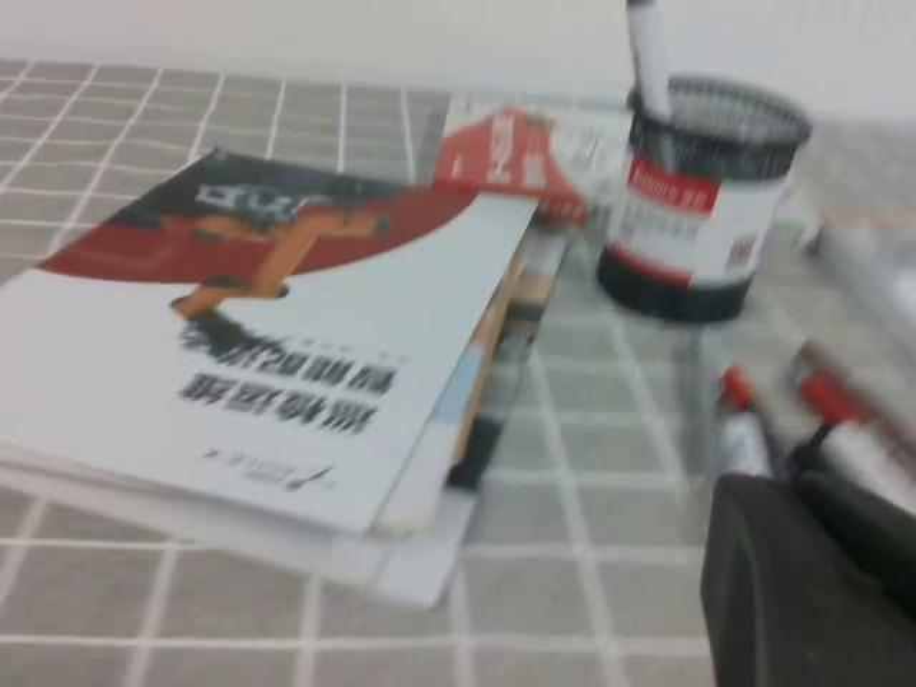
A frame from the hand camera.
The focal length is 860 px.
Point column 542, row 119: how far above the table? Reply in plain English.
Its height is 2 centimetres.

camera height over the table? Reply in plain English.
It's 23 centimetres up.

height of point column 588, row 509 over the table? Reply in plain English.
Its height is 0 centimetres.

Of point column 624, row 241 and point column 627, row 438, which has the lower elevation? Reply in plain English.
It's point column 627, row 438.

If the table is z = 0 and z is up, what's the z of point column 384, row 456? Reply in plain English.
Its height is 2 centimetres.

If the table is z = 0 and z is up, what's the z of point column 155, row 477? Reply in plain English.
Its height is 2 centimetres.

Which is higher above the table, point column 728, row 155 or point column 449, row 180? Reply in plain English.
It's point column 728, row 155.

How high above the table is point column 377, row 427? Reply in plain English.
It's 2 centimetres up.

